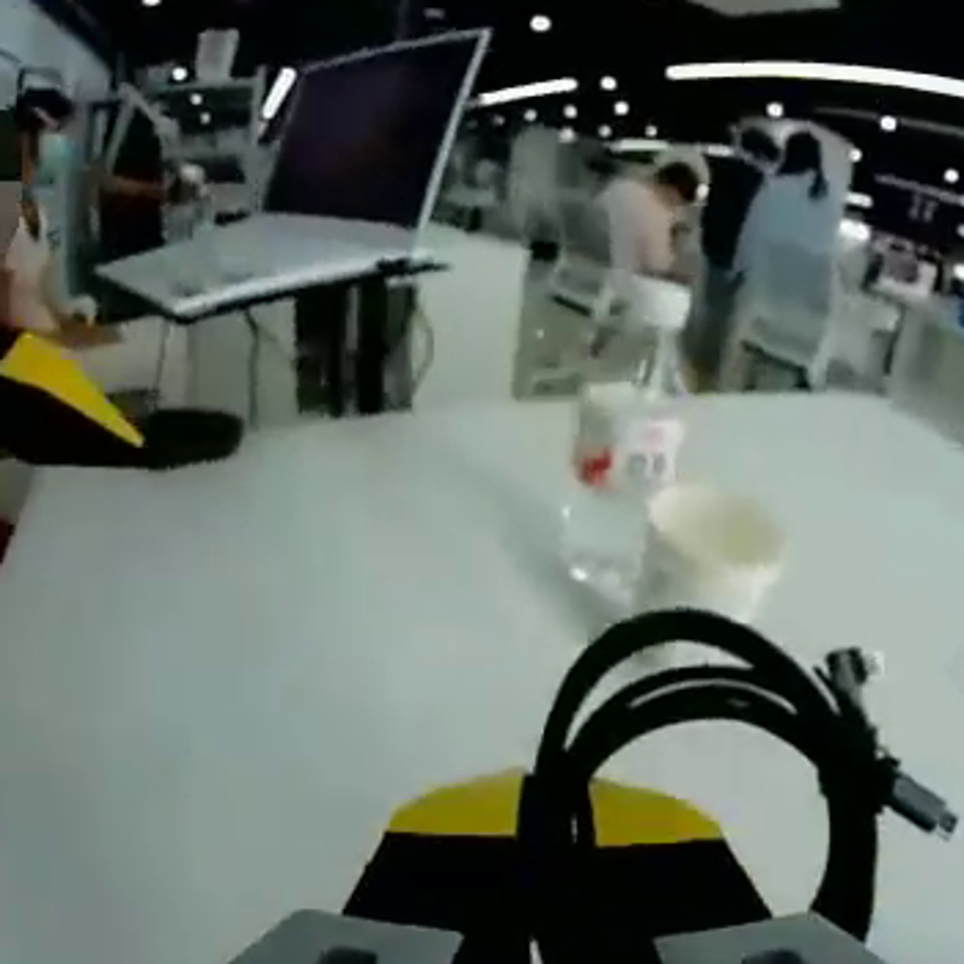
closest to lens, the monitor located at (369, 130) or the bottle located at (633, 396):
the bottle
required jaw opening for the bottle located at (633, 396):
5.4 centimetres
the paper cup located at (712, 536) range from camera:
28.1 centimetres
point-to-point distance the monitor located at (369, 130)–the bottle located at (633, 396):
47.2 centimetres
